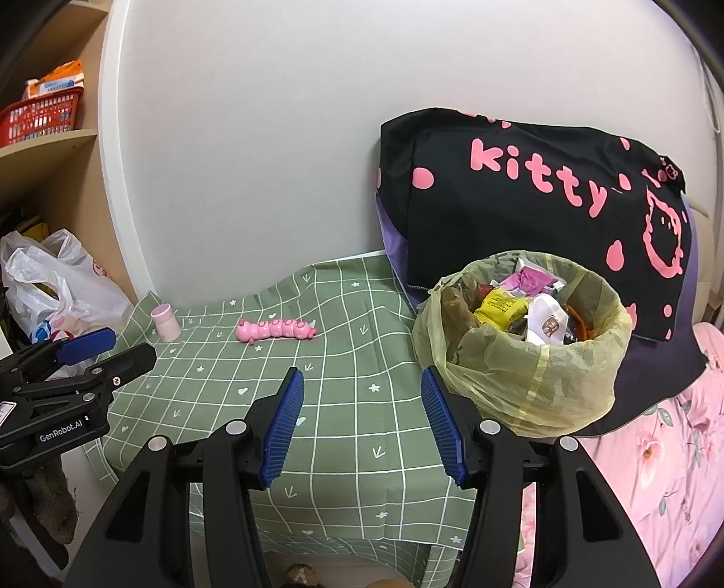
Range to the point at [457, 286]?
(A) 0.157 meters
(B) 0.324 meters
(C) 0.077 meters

B

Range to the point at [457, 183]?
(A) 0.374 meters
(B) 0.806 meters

A

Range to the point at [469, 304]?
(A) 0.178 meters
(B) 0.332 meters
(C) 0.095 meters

B

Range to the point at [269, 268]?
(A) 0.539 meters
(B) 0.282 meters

A

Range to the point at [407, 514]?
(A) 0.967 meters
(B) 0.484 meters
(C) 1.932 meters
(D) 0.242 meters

D

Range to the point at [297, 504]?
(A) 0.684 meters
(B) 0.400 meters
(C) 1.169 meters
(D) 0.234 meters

D

